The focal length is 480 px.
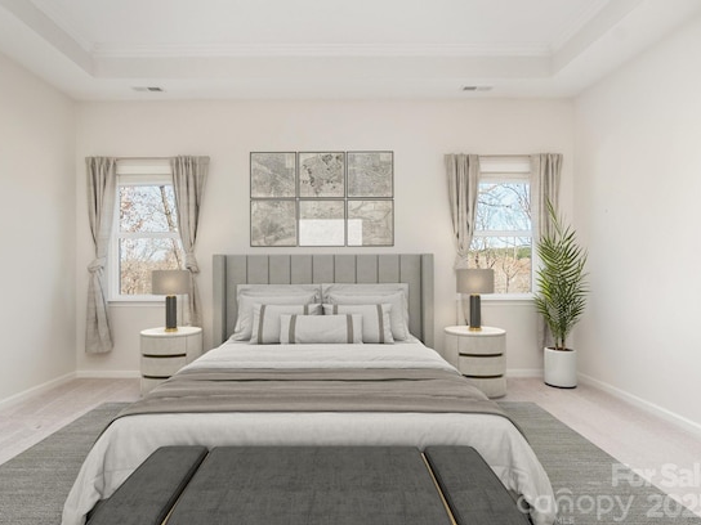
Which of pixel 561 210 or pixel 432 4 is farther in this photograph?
pixel 561 210

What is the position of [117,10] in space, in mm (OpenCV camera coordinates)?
(-1764, -1909, 3552)

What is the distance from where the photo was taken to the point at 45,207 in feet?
14.1

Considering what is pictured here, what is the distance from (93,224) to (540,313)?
15.0 ft

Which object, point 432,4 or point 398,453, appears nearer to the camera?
point 398,453

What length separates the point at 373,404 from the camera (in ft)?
7.71

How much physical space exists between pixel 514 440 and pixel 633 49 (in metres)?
3.34

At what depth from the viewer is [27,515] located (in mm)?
2162

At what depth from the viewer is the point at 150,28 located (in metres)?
3.84

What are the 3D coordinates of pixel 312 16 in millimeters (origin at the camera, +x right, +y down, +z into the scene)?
(-295, -1903, 3671)

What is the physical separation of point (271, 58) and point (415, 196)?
1896 mm

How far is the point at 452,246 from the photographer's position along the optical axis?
488cm

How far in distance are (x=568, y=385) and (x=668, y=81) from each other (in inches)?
105

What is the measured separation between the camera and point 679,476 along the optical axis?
8.84ft

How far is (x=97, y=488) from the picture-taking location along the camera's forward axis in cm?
204

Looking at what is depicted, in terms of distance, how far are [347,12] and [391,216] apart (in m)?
1.94

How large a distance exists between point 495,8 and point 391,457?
333 centimetres

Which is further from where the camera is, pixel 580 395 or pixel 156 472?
pixel 580 395

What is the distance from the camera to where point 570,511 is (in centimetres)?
229

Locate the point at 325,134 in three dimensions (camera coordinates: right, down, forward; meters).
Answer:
(-0.26, -1.30, 4.83)

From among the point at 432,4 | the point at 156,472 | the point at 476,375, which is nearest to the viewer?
the point at 156,472

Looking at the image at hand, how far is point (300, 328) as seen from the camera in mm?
3755

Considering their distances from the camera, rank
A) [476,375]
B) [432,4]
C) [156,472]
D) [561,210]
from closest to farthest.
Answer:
[156,472] < [432,4] < [476,375] < [561,210]
